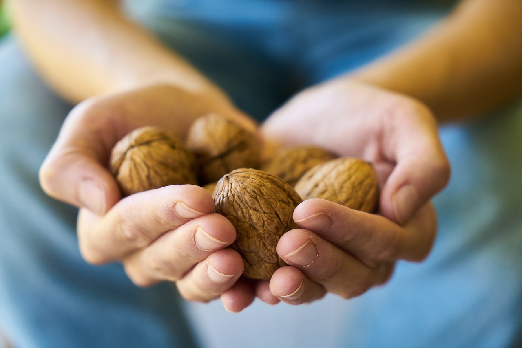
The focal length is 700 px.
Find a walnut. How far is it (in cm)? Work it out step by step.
Location: (257, 217)
Edge pixels: (248, 169), (268, 278)
Apparent span = sqrt((268 - 248)^2 + (278 - 169)^2) = 111 px
Physical span ≈ 4.1 cm
Distance from the camera = focal length * physical span / apparent span = 700 * 4.1 / 111 = 25.9 cm
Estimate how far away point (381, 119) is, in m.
0.325
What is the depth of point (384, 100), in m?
0.330
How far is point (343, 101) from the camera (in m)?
0.350
